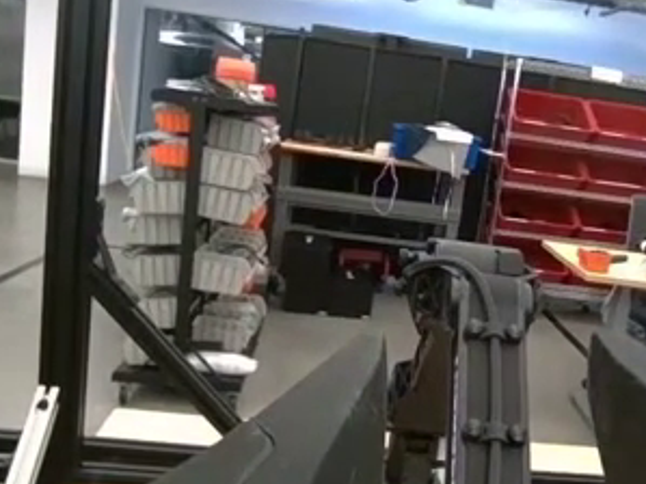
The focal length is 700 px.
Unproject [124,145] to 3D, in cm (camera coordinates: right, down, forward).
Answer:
(-134.5, -66.3, 503.2)

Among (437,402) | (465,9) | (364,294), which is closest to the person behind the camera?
(437,402)

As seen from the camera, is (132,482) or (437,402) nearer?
(437,402)

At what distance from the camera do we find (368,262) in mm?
4085

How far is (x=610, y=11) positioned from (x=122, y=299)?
5076 millimetres

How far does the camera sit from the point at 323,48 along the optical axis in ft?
15.076

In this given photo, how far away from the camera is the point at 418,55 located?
4.560 metres

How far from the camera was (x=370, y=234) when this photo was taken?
13.519ft

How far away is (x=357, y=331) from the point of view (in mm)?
3781

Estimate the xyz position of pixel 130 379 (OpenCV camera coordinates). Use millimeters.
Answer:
(-709, 517, 2745)

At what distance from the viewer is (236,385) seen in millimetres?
2797

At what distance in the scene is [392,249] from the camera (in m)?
4.149

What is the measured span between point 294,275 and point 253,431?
3943 mm

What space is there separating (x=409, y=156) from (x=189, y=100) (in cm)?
191.0

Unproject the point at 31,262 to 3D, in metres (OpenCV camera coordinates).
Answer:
(-1.699, 0.122, 4.384)

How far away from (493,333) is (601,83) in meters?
4.684

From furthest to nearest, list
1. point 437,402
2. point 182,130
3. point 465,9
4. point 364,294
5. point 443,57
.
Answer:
point 465,9
point 443,57
point 364,294
point 182,130
point 437,402

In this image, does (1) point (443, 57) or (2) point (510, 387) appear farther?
(1) point (443, 57)

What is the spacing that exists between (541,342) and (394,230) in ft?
3.583

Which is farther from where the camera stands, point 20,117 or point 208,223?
point 20,117

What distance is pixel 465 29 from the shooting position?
5010 millimetres

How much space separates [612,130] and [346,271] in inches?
79.50

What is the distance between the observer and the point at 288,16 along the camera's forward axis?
5.166 m
